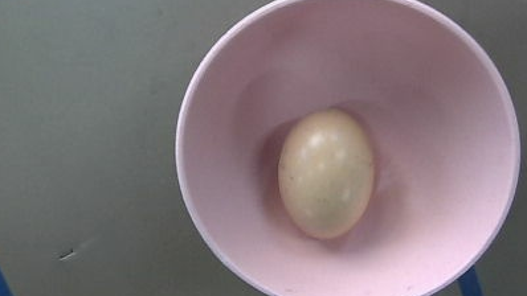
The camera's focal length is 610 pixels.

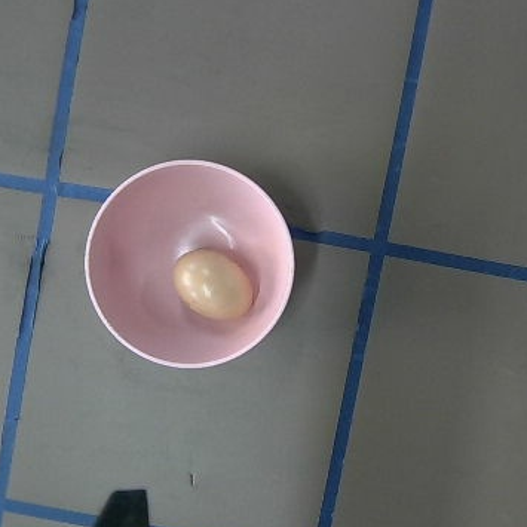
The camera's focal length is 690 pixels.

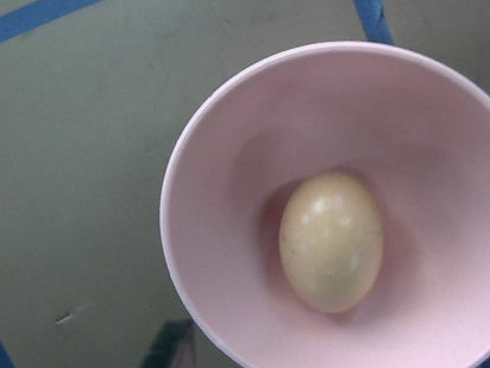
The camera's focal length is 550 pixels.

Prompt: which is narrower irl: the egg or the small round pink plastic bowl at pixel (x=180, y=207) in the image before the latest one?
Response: the egg

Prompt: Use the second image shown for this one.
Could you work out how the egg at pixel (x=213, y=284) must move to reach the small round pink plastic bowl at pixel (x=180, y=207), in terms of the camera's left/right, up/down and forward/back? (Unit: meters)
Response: left: 0.026 m, up: 0.053 m, forward: 0.020 m

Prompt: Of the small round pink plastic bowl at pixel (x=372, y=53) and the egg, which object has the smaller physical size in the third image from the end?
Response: the egg

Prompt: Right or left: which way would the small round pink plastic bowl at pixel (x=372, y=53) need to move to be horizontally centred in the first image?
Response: left

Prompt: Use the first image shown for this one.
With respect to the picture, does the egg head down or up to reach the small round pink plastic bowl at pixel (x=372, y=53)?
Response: up

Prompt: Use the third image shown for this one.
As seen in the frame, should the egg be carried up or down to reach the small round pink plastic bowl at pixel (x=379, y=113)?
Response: up

